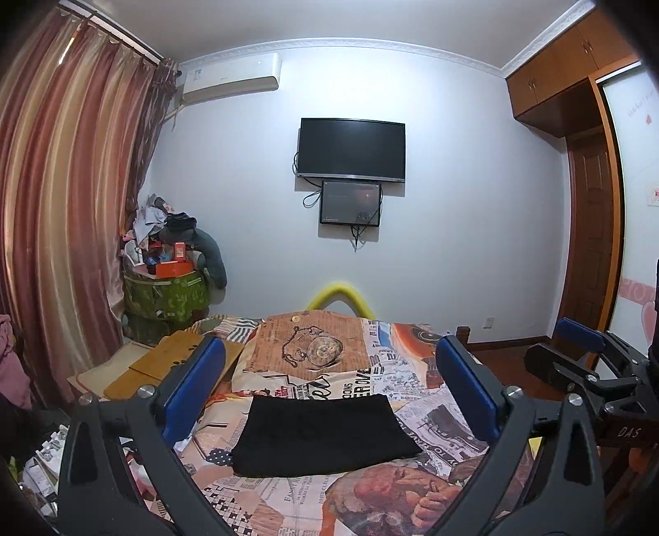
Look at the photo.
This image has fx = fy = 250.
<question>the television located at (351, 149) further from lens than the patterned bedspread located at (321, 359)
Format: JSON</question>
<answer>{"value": true}</answer>
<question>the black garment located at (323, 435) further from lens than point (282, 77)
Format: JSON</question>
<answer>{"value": false}</answer>
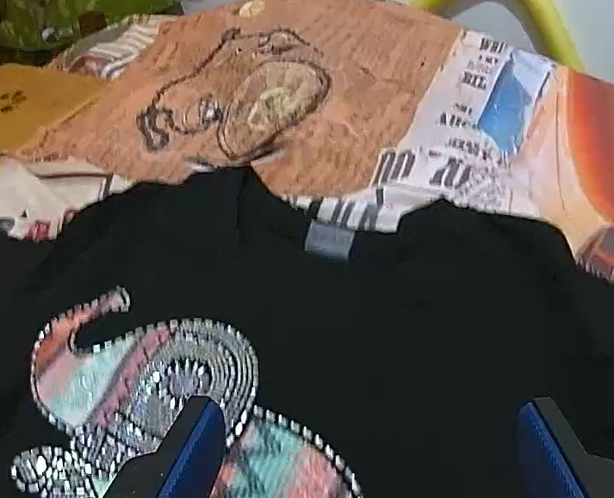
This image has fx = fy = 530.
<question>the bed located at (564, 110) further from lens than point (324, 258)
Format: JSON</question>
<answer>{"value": true}</answer>
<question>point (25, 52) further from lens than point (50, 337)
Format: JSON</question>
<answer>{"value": true}</answer>
